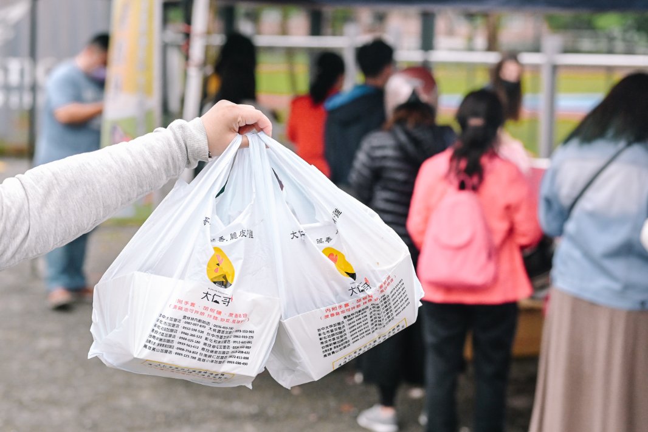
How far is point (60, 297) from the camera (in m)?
12.164
